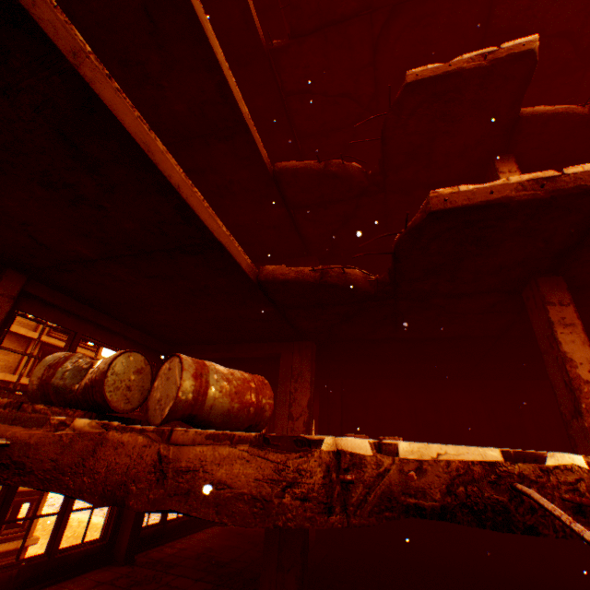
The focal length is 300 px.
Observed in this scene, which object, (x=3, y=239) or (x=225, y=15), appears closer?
(x=3, y=239)

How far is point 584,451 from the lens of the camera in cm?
396

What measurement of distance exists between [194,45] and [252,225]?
4437 millimetres

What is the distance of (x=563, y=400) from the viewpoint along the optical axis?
4.35 metres

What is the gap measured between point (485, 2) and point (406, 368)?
9873mm

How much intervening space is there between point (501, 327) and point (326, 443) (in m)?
7.22

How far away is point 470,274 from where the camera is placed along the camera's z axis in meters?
5.08

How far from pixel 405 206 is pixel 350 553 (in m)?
10.8

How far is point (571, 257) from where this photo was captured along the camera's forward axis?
4418 mm

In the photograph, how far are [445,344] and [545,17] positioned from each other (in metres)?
7.76

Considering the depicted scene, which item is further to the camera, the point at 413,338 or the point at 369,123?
the point at 369,123

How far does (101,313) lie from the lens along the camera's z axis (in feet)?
25.3

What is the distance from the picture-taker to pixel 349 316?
687cm

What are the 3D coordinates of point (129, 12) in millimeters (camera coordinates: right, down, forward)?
(-2568, -4385, 4578)

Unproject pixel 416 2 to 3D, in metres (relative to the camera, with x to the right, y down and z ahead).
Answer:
(2.67, -6.44, 6.49)

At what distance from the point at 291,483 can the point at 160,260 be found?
15.9 ft

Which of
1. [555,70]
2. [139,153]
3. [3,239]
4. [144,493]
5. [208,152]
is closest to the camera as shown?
[144,493]

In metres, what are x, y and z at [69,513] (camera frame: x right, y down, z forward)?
(-5.12, 4.95, 6.70)

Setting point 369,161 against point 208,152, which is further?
point 369,161

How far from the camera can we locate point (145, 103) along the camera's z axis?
5.82m

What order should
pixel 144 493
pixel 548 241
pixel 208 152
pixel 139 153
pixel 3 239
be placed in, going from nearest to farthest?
1. pixel 144 493
2. pixel 139 153
3. pixel 548 241
4. pixel 3 239
5. pixel 208 152

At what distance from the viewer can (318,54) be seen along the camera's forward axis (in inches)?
292

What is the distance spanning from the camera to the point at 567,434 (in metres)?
4.33
